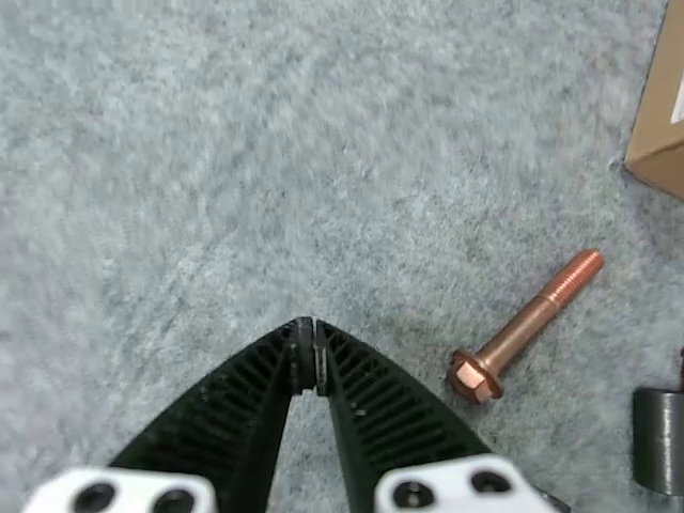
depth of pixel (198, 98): 16.2 centimeters
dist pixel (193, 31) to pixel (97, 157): 5.3 centimeters
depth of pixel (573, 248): 17.3 centimeters
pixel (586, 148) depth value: 17.7 centimeters
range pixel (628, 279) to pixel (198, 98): 16.4 centimeters
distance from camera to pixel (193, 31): 16.4 centimeters
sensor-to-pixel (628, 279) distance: 17.5 centimeters
